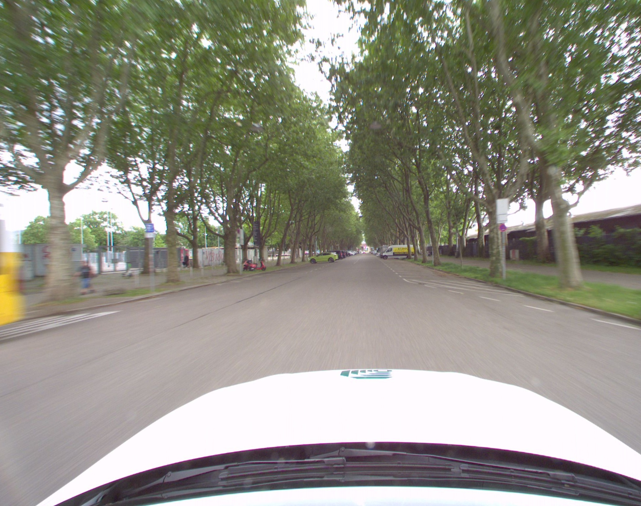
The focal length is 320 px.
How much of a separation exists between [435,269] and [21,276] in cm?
2688

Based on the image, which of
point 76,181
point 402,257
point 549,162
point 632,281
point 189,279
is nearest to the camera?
point 549,162

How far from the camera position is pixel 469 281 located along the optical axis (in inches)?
652

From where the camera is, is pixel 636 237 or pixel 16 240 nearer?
pixel 16 240

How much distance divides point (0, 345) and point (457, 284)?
1534 centimetres

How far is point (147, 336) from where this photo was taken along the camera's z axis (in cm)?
679

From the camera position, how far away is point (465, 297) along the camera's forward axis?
396 inches

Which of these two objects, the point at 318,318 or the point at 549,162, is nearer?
the point at 318,318

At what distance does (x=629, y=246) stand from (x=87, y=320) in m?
25.2

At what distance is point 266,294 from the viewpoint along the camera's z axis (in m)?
12.8

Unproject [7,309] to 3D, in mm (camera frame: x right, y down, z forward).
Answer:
(-6088, 1093, 7186)

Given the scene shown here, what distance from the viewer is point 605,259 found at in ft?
57.7

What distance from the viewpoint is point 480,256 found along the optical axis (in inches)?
1466

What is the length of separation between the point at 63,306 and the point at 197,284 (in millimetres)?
8382

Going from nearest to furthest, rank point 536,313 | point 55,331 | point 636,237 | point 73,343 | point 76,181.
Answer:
point 73,343 → point 536,313 → point 55,331 → point 76,181 → point 636,237

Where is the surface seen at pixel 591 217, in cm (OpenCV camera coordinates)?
(2491, -320, 2604)

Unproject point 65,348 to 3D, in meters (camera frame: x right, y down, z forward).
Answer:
(-4.45, 1.68, 6.33)

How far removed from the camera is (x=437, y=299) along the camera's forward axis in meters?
9.59

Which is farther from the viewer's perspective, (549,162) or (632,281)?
(632,281)

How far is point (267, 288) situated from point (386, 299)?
671 centimetres

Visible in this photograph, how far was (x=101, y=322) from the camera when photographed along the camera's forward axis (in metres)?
8.99

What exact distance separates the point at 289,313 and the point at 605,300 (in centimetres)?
872

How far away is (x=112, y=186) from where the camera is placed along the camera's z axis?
2782cm
